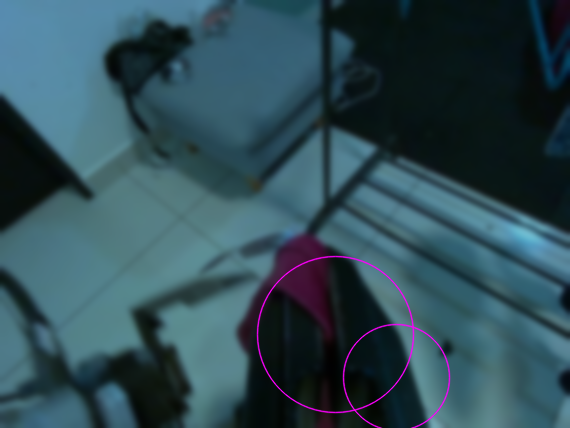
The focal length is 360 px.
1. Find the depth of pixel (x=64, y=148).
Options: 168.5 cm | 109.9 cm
109.9 cm
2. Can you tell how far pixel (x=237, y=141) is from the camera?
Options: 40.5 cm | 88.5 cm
88.5 cm
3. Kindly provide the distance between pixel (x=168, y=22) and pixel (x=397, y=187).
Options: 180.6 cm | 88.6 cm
88.6 cm
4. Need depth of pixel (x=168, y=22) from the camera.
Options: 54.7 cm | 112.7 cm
112.7 cm
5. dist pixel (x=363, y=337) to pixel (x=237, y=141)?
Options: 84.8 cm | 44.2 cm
84.8 cm
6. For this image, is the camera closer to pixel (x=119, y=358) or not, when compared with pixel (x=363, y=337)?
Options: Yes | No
No
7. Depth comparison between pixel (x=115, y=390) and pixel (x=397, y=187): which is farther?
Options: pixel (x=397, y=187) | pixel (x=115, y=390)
pixel (x=397, y=187)
